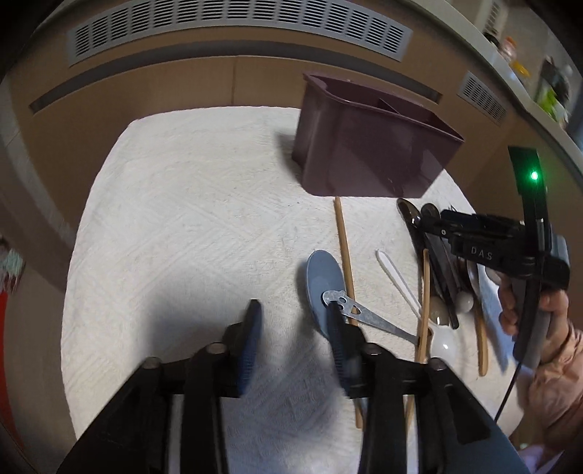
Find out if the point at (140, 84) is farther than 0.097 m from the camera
Yep.
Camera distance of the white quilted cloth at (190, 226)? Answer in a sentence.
In this image, the depth of the white quilted cloth at (190, 226) is roughly 0.175 m.
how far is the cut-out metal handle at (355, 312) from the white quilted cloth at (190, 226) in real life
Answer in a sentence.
The white quilted cloth at (190, 226) and the cut-out metal handle at (355, 312) are 0.151 m apart.
